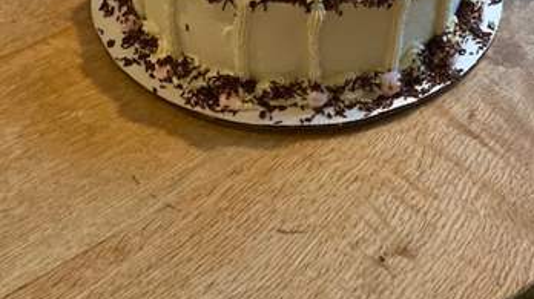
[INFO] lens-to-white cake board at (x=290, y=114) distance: 0.998 m
